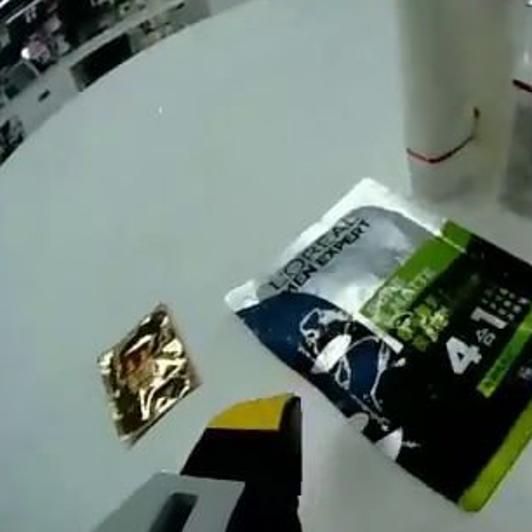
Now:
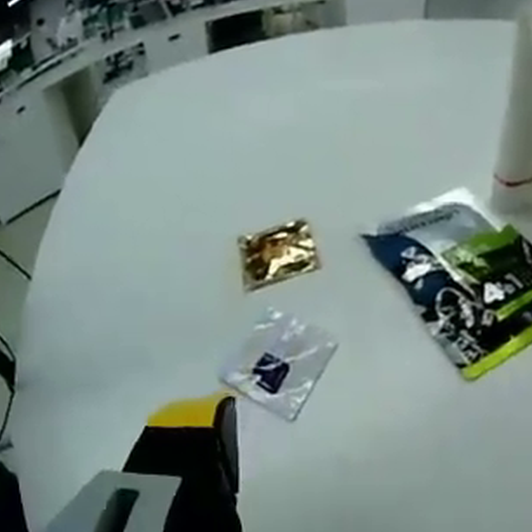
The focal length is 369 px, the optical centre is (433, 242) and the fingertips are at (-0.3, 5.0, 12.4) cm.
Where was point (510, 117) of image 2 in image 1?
[410, 62]
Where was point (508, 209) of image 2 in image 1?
[441, 194]
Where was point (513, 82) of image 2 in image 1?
[404, 18]
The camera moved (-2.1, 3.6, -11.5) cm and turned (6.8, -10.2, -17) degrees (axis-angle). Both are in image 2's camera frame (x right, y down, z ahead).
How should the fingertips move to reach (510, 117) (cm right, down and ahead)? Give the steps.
Same point in image 1: (410, 62)
Lens distortion: too large to triangulate
Estimated depth ≈ 27.6 cm
Right of the camera ≈ 6.1 cm
Down from the camera ≈ -9.9 cm
Offset = (right, down, depth) - fingertips = (6.1, -9.9, 27.6) - (-0.3, 5.0, 12.4) = (6.4, -14.9, 15.2) cm
If I closed now, would that point be between the fingertips? no
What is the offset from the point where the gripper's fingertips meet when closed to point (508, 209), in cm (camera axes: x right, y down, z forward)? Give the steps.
Same point in image 1: (441, 194)
Lens distortion: small
Without the rotation = (441, 194) rotated by (-6.8, 10.2, 17) degrees = (514, 251)
Parallax in y = 251 - 209 = 42 px
Pixels from centre = 251 - 242 = 9 px
Depth = (focal length * move down - pixels from centre * move ahead) / parallax = (369 * 3.6 - 9 * (-11.5)) / 42 = (1328.4 - (-103.5)) / 42 = 1431.9 / 42 = 34.1 cm
Right of the camera = (x - centre x) * depth / focal length = (508 - 433) * 34.1 / 369 = 6.9 cm
Down from the camera = (y - centre y) * depth / focal length = (209 - 242) * 34.1 / 369 = -3.0 cm
Offset = (right, down, depth) - fingertips = (6.9, -3.0, 34.1) - (-0.3, 5.0, 12.4) = (7.2, -8.0, 21.7) cm
If I closed now, would that point be between the fingertips? no
